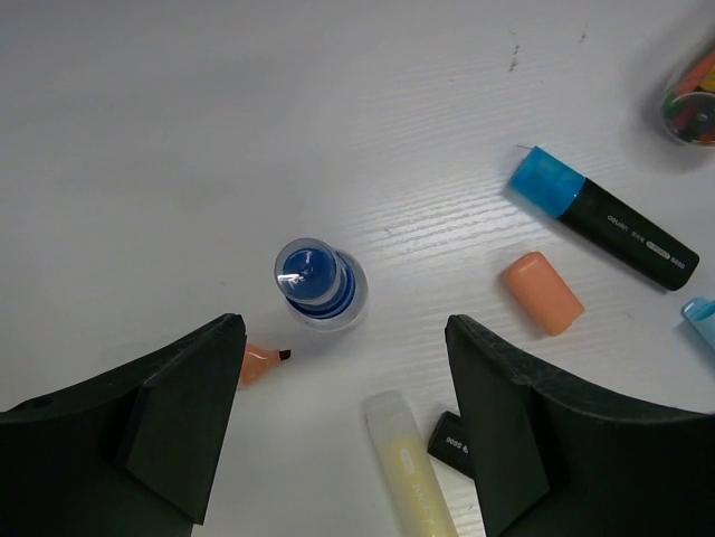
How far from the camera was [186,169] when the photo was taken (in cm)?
25.0

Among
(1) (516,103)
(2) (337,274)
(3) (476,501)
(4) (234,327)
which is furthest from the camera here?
(1) (516,103)

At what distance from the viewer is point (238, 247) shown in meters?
0.243

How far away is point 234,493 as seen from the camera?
0.746 ft

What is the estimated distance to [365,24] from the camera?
25.8 cm

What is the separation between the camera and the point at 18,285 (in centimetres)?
24.5

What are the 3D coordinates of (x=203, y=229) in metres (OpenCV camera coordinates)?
(-0.088, -0.025, 0.245)

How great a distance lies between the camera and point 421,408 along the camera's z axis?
230 millimetres

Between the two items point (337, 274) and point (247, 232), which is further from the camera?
point (247, 232)

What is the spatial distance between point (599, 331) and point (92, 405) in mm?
235

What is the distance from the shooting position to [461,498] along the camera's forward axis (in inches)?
8.82

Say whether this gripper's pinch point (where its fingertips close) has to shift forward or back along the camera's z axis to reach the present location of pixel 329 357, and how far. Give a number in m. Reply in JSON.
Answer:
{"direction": "forward", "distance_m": 0.085}

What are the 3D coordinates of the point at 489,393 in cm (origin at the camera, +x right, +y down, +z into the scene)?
(3.0, 2.8, 10.2)

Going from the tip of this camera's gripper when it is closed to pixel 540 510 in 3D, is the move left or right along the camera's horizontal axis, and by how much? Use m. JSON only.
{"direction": "right", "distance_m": 0.037}

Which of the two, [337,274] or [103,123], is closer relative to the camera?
[337,274]

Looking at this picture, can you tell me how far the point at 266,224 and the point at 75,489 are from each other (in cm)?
18.9

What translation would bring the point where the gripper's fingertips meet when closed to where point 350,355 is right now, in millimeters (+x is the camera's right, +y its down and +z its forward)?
(0, 27, 85)

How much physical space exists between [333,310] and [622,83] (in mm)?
228

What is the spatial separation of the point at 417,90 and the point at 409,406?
178 millimetres

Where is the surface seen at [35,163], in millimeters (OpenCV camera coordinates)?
(-191, -65, 254)

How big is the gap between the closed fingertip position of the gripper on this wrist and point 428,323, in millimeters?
96

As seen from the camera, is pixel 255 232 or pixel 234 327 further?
pixel 255 232

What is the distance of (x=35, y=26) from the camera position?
0.870 feet

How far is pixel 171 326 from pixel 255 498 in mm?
102

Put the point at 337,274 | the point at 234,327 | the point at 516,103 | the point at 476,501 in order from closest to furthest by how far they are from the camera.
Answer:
the point at 337,274, the point at 234,327, the point at 476,501, the point at 516,103

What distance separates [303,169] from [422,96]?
81 mm

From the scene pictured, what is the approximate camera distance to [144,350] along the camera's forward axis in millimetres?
238
